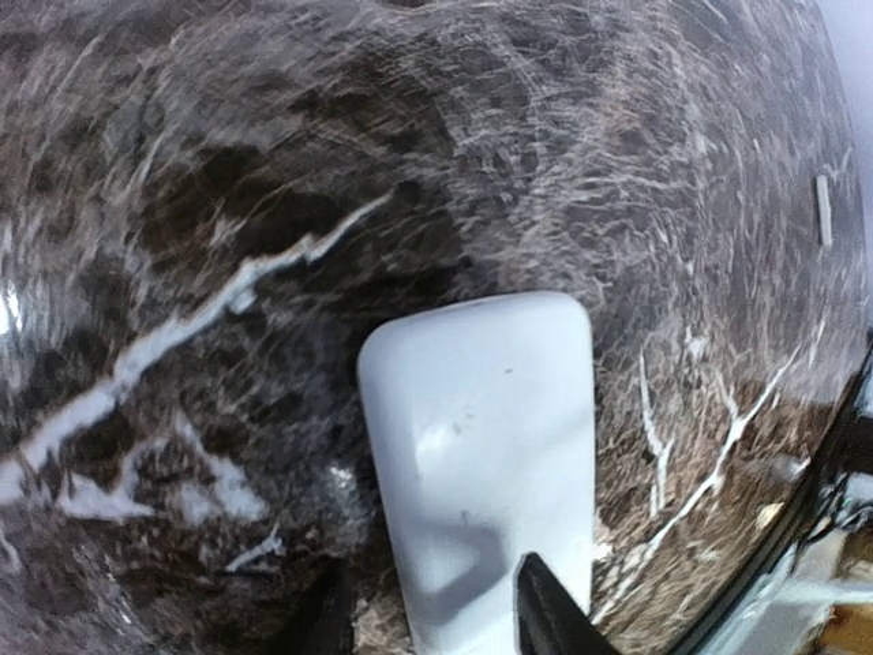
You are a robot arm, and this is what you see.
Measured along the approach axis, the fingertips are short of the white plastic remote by 10 mm.
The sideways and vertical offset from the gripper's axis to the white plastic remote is 8 mm to the right and 32 mm up.
